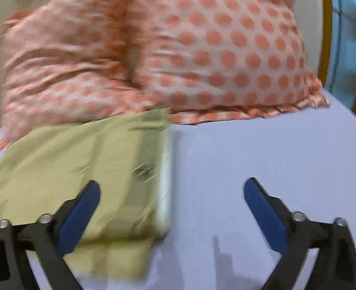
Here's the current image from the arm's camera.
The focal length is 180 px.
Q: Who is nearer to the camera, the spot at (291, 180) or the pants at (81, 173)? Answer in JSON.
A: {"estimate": "spot at (291, 180)"}
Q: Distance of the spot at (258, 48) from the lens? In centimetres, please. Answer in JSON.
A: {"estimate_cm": 24.8}
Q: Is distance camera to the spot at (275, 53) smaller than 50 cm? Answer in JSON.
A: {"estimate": true}
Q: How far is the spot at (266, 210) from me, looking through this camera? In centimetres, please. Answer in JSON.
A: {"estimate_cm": 8.0}
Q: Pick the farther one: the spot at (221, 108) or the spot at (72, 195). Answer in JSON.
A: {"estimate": "spot at (221, 108)"}
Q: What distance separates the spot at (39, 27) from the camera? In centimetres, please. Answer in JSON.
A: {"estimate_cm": 27.3}
